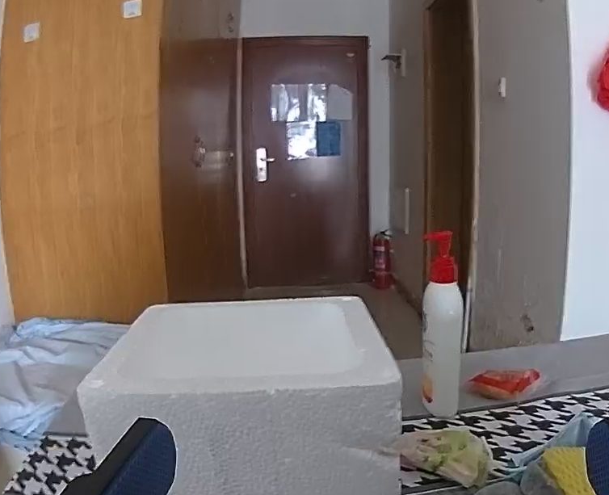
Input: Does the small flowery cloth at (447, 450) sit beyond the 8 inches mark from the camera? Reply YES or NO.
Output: YES.
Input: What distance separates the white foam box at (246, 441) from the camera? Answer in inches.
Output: 9.7 inches.
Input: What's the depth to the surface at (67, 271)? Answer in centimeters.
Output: 148.2 centimeters.
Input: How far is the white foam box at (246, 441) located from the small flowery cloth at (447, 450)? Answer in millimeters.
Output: 228 millimeters.
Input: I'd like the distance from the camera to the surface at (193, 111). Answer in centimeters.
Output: 200.3 centimeters.
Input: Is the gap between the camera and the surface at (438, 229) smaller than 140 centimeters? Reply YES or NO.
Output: NO.
